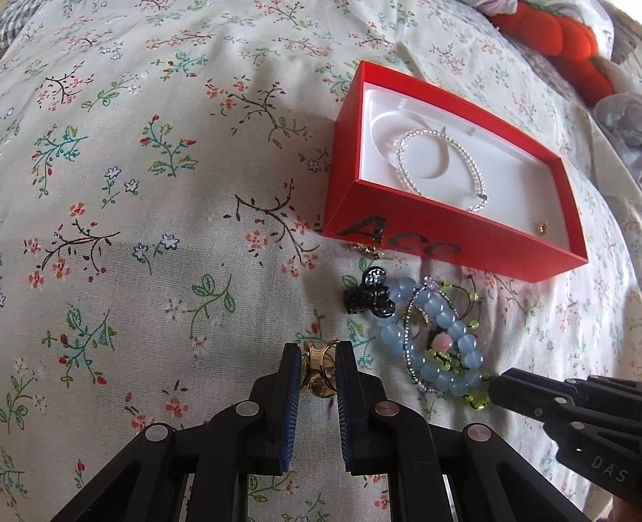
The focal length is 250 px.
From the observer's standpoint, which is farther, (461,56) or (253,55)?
(461,56)

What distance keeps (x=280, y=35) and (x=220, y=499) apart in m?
0.328

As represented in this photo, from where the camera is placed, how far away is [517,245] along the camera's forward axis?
0.139 meters

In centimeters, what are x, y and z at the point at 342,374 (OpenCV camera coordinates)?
(0.7, 3.4, 9.3)

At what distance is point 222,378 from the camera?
124mm

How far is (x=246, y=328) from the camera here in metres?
0.134

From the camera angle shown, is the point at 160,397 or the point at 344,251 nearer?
the point at 160,397

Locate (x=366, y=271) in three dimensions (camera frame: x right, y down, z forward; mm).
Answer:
(23, 1, 150)

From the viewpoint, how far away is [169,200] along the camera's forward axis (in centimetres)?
13.6

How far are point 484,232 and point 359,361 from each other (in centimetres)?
9.2

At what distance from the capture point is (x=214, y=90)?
165 mm

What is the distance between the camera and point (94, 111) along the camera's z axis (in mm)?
133

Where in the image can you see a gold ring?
(320, 367)

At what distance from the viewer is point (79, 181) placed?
0.121 m

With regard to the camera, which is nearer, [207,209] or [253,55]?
[207,209]

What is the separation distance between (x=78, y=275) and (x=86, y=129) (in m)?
0.101

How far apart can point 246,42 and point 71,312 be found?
0.796 feet

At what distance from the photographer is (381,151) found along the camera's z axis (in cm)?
14.9
